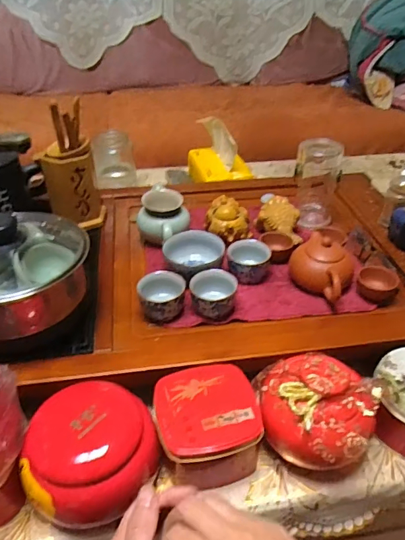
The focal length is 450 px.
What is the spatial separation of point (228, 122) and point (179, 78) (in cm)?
38.1

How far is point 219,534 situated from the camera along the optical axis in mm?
282

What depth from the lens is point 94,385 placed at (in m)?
0.424

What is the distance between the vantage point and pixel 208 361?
47.7 cm

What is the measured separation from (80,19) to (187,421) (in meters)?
1.684

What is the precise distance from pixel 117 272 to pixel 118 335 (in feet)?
0.402

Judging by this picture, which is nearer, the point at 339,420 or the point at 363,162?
the point at 339,420

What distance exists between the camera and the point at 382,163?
1.051 m

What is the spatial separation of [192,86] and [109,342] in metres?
1.504

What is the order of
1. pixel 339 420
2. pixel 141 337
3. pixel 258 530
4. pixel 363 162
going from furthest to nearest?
pixel 363 162 → pixel 141 337 → pixel 339 420 → pixel 258 530

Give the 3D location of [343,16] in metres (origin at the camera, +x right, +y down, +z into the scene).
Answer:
(0.559, -1.003, 1.783)

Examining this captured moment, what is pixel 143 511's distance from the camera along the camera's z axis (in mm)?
311

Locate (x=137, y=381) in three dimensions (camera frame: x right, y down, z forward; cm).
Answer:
(-6.6, 11.4, 45.6)

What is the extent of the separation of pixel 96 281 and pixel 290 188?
33.0cm

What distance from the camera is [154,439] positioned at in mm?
414

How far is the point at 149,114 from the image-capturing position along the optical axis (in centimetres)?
157.4

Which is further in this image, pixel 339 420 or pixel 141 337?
pixel 141 337

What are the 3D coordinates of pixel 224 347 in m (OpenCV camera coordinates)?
(0.025, 0.086, 0.496)

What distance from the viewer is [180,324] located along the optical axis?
53.5cm

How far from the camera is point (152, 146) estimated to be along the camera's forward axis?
4.429 ft

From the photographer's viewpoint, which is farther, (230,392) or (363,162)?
(363,162)

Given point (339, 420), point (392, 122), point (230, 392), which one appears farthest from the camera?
point (392, 122)

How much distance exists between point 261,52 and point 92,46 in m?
0.649
